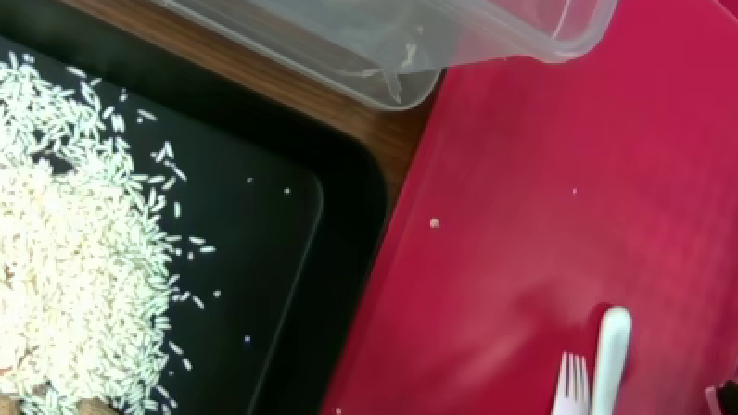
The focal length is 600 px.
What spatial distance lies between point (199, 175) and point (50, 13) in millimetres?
76

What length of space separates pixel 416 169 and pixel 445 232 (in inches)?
1.38

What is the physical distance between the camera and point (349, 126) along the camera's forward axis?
268 mm

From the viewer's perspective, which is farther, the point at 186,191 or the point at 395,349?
the point at 395,349

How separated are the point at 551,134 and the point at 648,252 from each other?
9.9 centimetres

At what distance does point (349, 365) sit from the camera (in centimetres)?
26.9

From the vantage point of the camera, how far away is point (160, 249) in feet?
0.752

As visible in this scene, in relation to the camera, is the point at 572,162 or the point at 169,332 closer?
the point at 169,332

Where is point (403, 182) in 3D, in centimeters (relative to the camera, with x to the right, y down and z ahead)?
(1.5, -1.1, 28.1)

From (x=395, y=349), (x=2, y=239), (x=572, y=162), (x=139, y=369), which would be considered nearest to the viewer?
(x=2, y=239)

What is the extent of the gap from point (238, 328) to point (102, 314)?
2.12 inches

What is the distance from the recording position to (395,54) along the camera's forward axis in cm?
25.4

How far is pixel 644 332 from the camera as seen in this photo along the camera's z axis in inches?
14.08

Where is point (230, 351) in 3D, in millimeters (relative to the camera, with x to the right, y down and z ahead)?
(-58, 60, 243)

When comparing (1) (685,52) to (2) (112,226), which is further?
(1) (685,52)

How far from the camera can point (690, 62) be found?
1.199ft

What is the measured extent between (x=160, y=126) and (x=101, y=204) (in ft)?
0.121

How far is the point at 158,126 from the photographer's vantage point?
0.228 m

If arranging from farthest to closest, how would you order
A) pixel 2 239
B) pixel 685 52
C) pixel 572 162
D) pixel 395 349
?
pixel 685 52, pixel 572 162, pixel 395 349, pixel 2 239

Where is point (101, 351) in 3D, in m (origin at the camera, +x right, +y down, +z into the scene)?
(-0.102, 0.054, 0.219)

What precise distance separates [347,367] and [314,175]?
0.290 ft

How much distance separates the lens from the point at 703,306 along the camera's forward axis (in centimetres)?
38.1

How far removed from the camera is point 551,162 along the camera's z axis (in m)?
0.320
